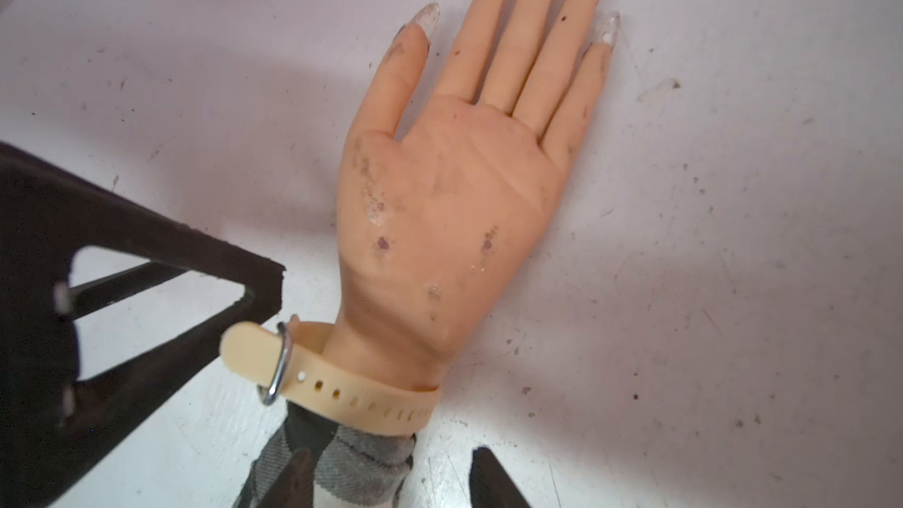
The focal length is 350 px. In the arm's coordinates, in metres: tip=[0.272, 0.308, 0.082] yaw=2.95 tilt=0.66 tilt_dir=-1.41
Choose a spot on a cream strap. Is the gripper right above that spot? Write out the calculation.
Cream strap: at (370, 406)
Spot straight below the gripper: (425, 433)
Error right in the image ≈ -0.015 m
Error up in the image ≈ 0.010 m
Image right, in the arm's axes = (cos(yaw), sin(yaw)) = (cos(2.95), sin(2.95)) = (-0.982, 0.190)
Image up, in the arm's axes = (-sin(yaw), cos(yaw)) = (-0.190, -0.982)
Move = error right · image right + error up · image up = -0.015 · (-0.982, 0.190) + 0.010 · (-0.190, -0.982) = (0.013, -0.013) m
Target = tip + move = (0.272, 0.308) + (0.013, -0.013) = (0.285, 0.295) m
Distance to move = √(0.013² + (-0.013)²) = 0.018 m
Lined up (within 0.02 m)? 0.018 < 0.02, so yes
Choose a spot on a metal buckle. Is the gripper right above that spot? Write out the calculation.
Metal buckle: at (269, 393)
Spot straight below the gripper: (425, 433)
Error right in the image ≈ -0.042 m
Error up in the image ≈ 0.015 m
Image right, in the arm's axes = (cos(yaw), sin(yaw)) = (cos(2.95), sin(2.95)) = (-0.982, 0.190)
Image up, in the arm's axes = (-sin(yaw), cos(yaw)) = (-0.190, -0.982)
Move = error right · image right + error up · image up = -0.042 · (-0.982, 0.190) + 0.015 · (-0.190, -0.982) = (0.038, -0.023) m
Target = tip + move = (0.272, 0.308) + (0.038, -0.023) = (0.310, 0.285) m
Distance to move = √(0.038² + (-0.023)²) = 0.044 m
Lined up (within 0.02 m)? 0.044 ≥ 0.02, so no
